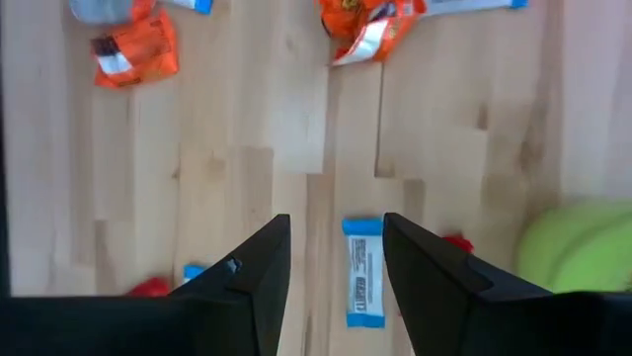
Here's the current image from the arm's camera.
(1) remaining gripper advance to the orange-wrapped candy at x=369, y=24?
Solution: 157 mm
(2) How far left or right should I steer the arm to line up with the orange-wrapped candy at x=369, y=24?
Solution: Right 29 mm
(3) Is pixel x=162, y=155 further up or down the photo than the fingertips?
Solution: Up
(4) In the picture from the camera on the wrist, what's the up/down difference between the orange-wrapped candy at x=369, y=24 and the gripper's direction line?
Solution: Up 77 mm
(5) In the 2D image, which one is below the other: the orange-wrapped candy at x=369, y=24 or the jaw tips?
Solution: The jaw tips
